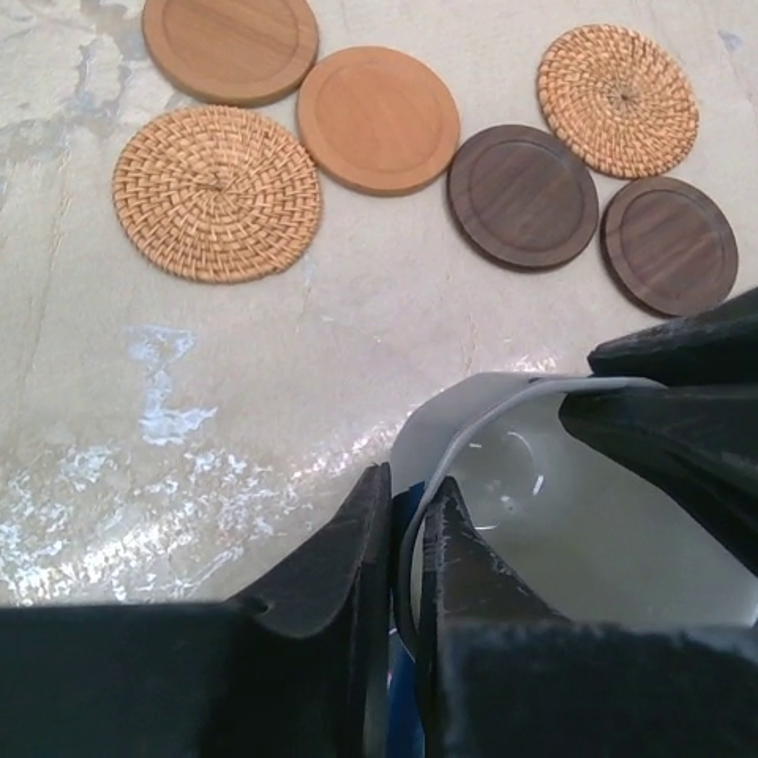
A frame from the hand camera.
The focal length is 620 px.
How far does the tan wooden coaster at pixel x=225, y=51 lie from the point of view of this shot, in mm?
324

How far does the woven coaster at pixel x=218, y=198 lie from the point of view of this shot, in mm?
307

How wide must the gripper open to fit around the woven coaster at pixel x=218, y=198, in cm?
9.8

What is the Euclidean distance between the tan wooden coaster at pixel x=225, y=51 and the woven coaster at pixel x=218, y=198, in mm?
86

